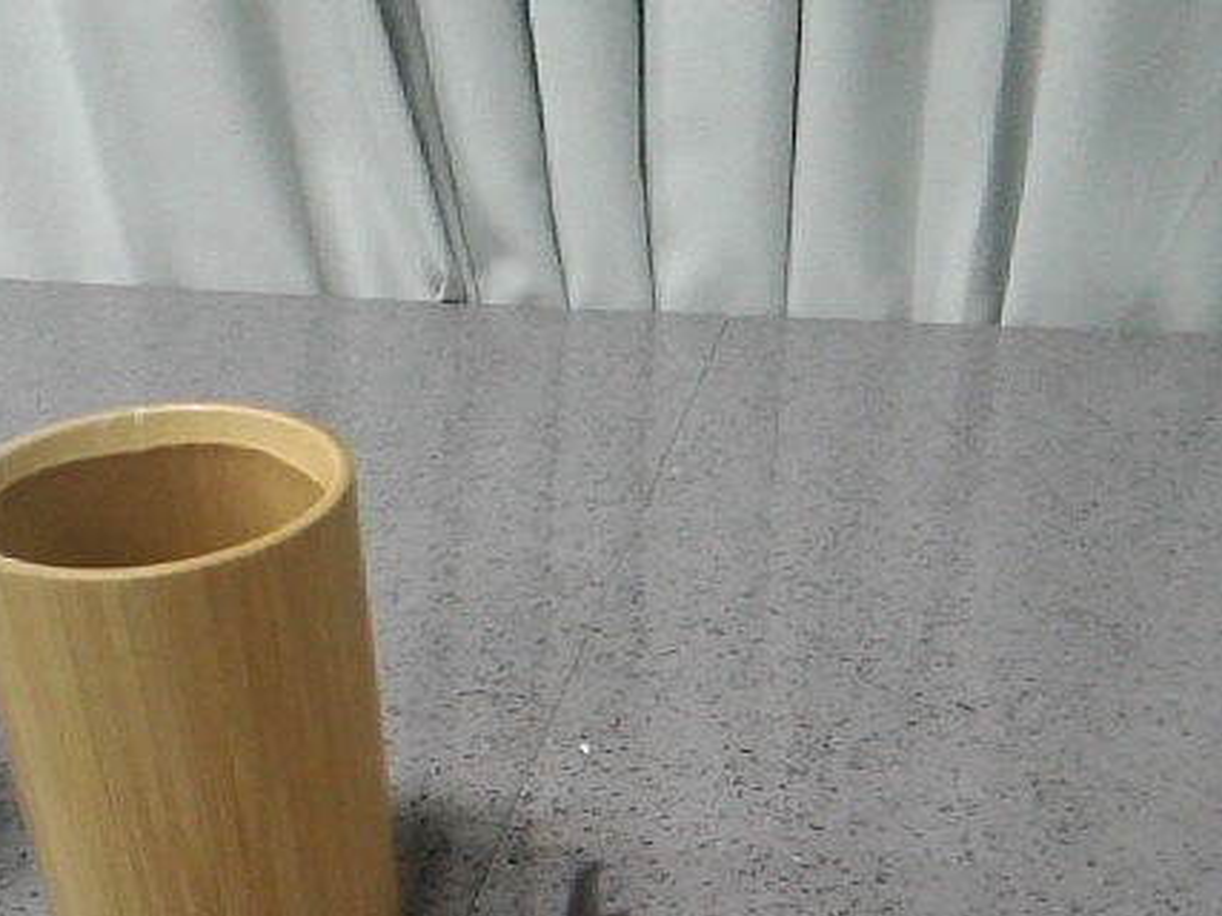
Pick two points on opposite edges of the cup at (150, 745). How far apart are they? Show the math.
Physical span ≈ 7.7 cm
Opposite edges: (14, 784), (375, 683)
Apparent span = √((375 − 14)² + (784 − 683)²) = 375 px
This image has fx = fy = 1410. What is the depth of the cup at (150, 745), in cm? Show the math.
Depth = focal length × physical span ÷ apparent span = 1410 × 7.7 ÷ 375 = 29.0 cm
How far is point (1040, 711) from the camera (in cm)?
43.1
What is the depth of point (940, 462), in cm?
58.8
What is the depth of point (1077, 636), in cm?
46.7
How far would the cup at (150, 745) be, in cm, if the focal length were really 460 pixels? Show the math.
Depth = focal length × physical span ÷ apparent span = 460 × 7.7 ÷ 375 = 9.4 cm
